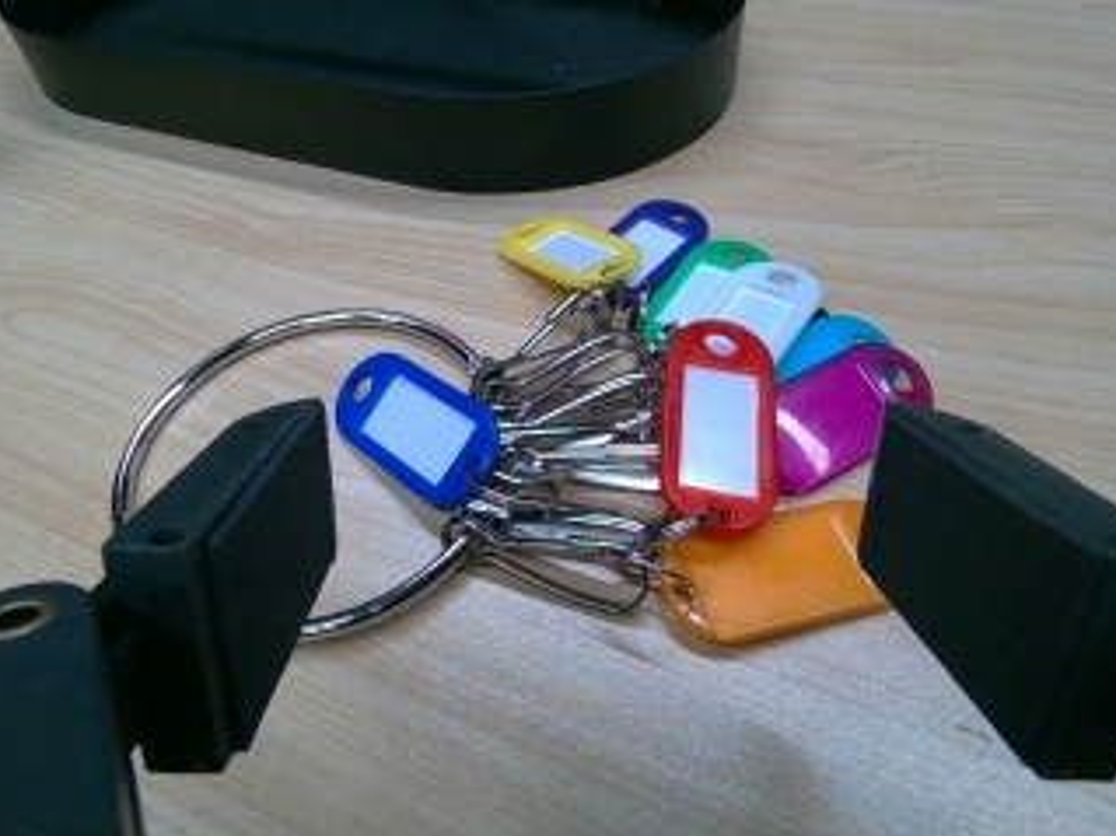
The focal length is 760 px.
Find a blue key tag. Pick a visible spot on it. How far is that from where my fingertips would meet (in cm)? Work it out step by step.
Where the fingertips would meet: at (593, 478), depth ≈ 11.2 cm
Blue key tag: at (425, 428), depth ≈ 15.0 cm
Forward = object depth - fingertip depth = 15.0 - 11.2 = 3.8 cm
Right of the fingertips ≈ -3.0 cm
Down from the fingertips ≈ -0.7 cm
Total distance = sqrt(forward^2 + right^2 + down^2) = sqrt(3.8^2 + (-3.0)^2 + (-0.7)^2) = 4.9 cm
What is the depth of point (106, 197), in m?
0.239
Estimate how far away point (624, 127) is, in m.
0.216
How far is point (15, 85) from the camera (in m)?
0.302
